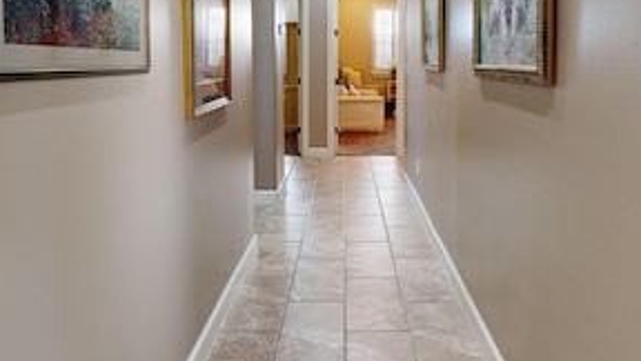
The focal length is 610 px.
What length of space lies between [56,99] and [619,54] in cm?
118

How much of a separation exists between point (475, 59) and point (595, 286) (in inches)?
53.6

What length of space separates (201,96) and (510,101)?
1135mm

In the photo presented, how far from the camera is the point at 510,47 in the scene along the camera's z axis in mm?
2006

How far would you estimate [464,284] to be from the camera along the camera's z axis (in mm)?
2994

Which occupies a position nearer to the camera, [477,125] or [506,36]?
[506,36]

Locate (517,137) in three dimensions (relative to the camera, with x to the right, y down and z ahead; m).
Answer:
(0.67, -0.15, 2.04)

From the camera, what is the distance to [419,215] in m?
4.62

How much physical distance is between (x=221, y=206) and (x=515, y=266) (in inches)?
53.8

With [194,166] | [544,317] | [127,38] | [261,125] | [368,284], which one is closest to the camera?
[127,38]

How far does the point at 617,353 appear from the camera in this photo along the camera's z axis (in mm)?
1349

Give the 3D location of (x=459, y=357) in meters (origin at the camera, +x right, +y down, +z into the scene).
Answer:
(0.57, 0.70, 2.59)

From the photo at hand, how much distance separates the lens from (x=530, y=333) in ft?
6.44

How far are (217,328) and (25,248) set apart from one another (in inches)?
67.3

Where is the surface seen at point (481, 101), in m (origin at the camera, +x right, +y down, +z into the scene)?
(0.69, -0.35, 2.58)

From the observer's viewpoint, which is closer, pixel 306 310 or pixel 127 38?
pixel 127 38

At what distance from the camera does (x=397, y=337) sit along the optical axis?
2781 mm

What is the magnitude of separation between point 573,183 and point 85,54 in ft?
3.97

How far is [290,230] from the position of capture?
4.38 meters

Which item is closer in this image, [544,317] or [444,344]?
[544,317]

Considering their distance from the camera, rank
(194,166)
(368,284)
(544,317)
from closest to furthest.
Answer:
(544,317)
(194,166)
(368,284)

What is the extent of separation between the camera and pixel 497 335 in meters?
2.38

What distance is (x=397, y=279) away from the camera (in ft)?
11.3
